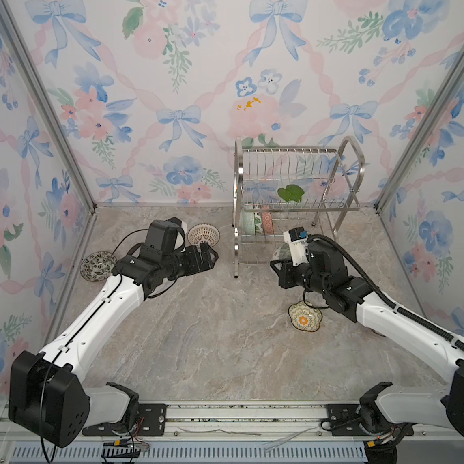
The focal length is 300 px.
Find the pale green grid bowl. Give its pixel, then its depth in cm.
(247, 217), 101.8 cm
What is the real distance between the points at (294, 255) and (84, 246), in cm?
78.5
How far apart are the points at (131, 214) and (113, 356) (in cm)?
55.5
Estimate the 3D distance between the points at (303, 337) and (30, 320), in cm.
79.5
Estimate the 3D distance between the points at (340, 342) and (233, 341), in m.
0.32
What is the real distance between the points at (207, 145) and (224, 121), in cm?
10.7
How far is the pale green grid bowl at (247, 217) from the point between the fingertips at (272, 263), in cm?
23.2
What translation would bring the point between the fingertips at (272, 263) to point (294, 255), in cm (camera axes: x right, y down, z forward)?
3.8, -2.7, -9.6
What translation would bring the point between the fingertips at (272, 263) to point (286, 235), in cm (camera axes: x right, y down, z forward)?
2.2, -7.5, -8.2
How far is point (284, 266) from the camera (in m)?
0.73
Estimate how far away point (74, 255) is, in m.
1.13
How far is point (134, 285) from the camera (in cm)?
53.4
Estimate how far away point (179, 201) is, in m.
1.26
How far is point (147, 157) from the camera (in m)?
1.10
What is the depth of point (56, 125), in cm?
97.1
